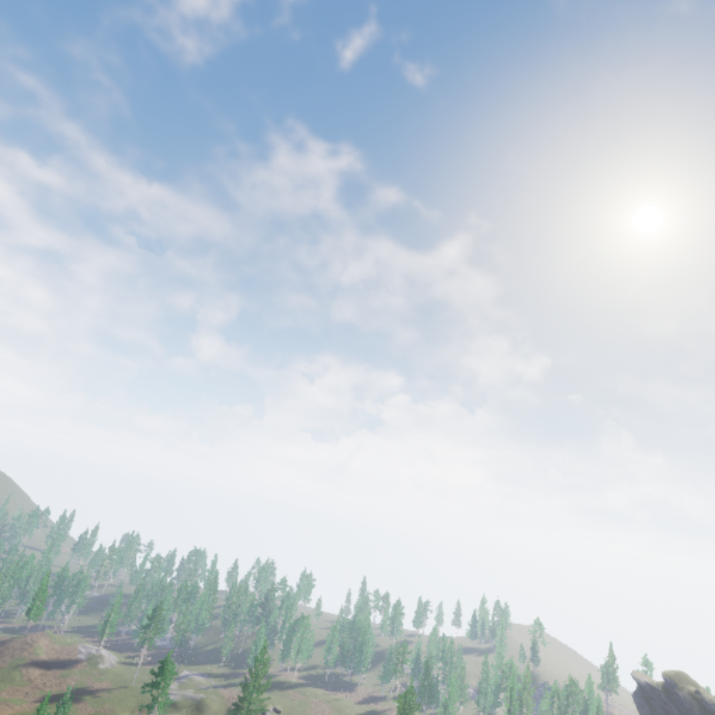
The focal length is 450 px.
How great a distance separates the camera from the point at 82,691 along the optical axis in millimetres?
83909

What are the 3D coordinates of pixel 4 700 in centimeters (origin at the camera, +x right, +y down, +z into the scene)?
(-5265, 5017, 7585)

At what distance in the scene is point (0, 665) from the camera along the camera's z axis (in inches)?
3338

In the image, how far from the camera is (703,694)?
267 ft

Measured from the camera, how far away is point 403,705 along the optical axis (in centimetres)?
7453

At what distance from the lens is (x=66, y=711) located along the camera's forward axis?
5776cm

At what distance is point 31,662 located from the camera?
87.3 m

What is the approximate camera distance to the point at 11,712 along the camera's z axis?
240 feet

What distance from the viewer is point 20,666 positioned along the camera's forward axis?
85.2 metres

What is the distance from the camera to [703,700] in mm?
80772

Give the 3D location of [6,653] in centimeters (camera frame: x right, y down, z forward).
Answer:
(-6119, 5040, 8765)
